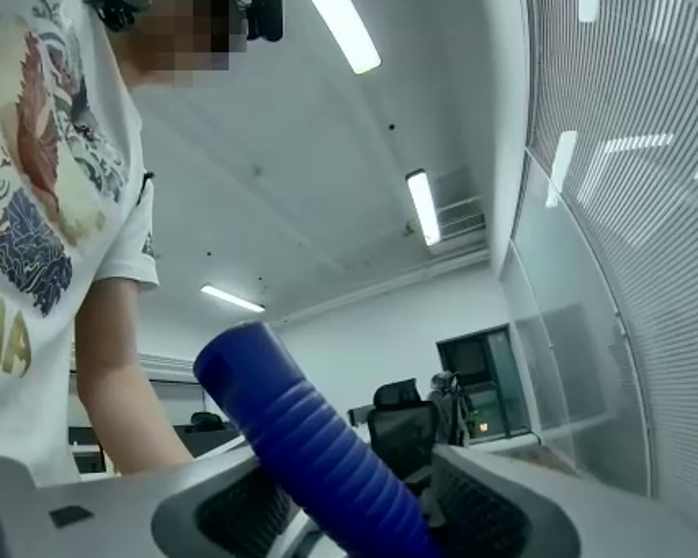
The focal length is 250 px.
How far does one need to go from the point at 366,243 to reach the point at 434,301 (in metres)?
1.483

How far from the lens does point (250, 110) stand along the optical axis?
2.178 metres

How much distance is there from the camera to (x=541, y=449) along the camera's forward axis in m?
2.132

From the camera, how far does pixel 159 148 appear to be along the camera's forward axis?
7.161 ft

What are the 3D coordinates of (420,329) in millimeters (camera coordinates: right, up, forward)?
(1186, -815, 3875)

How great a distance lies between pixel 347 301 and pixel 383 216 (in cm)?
162.7

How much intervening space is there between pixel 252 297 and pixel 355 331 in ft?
7.316

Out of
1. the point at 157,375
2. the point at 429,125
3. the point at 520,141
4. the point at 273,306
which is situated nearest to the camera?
the point at 520,141

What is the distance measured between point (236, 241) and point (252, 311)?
2.232 metres

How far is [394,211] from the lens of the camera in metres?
3.652

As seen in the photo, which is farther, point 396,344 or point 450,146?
point 396,344

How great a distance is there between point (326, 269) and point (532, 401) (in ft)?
13.121

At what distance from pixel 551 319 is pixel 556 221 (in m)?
0.960

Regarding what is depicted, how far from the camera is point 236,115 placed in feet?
7.147

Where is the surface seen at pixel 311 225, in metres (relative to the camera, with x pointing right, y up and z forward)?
(-0.550, 0.799, 3.639)

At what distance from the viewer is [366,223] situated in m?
3.778

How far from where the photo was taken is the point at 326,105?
2.289 meters

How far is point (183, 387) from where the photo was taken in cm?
390.5

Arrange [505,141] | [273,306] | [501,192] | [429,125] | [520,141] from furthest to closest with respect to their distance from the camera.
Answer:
[273,306], [429,125], [501,192], [505,141], [520,141]

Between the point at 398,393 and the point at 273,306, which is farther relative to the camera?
the point at 273,306

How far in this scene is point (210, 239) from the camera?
3406 millimetres

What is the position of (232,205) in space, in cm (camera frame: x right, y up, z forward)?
(-148.4, 97.8, 304.1)

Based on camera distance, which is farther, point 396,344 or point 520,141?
point 396,344
